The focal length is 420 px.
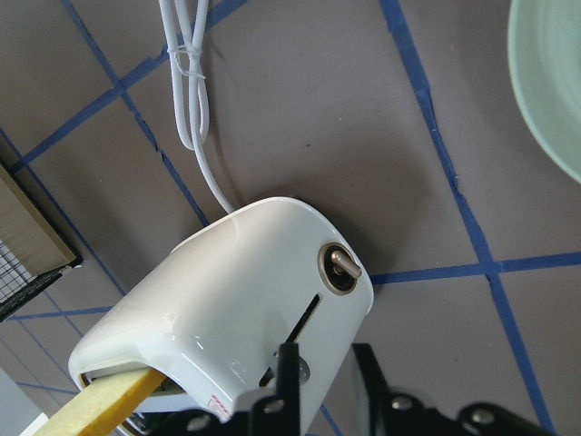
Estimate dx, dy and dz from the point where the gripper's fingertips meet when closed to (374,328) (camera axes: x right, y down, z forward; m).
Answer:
(0.063, 0.045, 0.232)

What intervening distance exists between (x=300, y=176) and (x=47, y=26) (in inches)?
10.49

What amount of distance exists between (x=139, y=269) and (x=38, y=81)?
0.24 metres

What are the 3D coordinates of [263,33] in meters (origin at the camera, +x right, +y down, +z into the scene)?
(-0.022, -0.122, 0.282)

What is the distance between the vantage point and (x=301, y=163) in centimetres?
32.7

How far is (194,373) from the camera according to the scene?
23.7 cm

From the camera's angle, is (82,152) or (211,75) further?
(82,152)

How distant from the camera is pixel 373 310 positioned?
0.38 m

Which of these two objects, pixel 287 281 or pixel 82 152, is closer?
pixel 287 281

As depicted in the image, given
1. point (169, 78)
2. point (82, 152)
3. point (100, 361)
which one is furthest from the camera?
point (82, 152)

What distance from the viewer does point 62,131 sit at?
45.0 cm

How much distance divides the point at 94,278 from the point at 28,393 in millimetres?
990

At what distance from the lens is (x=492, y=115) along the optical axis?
244mm

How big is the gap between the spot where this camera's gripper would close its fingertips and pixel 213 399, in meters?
0.11

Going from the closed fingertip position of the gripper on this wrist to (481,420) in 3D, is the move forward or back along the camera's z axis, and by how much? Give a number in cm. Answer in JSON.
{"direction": "back", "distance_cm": 5.7}

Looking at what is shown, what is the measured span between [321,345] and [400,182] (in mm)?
125

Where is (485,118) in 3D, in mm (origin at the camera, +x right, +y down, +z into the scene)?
(112, -57, 247)

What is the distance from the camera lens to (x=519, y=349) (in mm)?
328

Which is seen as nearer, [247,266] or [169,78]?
[247,266]

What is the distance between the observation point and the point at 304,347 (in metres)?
0.27

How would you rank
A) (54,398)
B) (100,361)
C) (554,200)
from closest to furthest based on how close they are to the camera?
(554,200), (100,361), (54,398)

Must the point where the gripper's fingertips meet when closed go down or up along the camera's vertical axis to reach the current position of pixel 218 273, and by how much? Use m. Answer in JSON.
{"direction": "up", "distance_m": 0.022}

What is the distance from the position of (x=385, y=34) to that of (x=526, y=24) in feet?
0.25

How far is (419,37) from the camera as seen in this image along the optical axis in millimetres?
239

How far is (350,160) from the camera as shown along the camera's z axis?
305 mm

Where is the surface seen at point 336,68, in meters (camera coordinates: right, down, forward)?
(0.026, -0.095, 0.272)

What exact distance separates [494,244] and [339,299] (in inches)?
4.46
